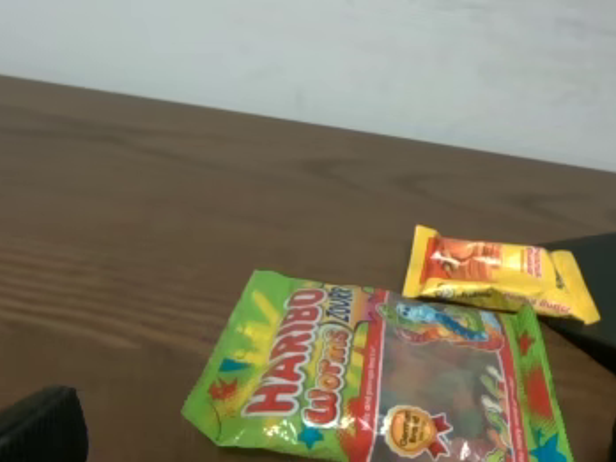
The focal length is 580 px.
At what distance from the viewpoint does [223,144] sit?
0.55 m

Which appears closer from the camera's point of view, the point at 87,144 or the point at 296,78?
the point at 87,144

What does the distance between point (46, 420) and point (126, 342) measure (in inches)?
9.89

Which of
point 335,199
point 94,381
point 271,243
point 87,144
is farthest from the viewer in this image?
point 87,144

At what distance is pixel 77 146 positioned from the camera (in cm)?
51.5

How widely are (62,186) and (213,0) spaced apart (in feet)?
0.78

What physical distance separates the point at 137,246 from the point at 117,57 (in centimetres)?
28.8

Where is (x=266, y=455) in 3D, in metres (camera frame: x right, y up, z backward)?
(-0.019, -0.107, -0.278)

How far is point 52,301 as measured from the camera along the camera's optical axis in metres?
0.35

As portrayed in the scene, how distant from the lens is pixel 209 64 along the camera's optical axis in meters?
0.59

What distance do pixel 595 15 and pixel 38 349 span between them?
1.744 feet

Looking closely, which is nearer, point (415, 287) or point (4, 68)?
point (415, 287)

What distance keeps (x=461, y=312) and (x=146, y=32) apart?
0.43 m

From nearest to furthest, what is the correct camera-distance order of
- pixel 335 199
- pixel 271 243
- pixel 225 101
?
pixel 271 243 < pixel 335 199 < pixel 225 101

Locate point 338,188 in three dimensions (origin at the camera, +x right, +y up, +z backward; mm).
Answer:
(28, 37, -500)

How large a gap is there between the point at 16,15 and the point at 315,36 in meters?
0.31

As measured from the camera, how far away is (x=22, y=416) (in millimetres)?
84

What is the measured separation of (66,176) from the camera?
0.47m

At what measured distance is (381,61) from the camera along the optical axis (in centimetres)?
56.8

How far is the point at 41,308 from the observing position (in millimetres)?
344

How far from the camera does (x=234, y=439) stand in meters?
0.28

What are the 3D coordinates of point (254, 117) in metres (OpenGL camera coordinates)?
(-0.056, 0.120, -0.609)

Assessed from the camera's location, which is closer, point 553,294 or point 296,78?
point 553,294
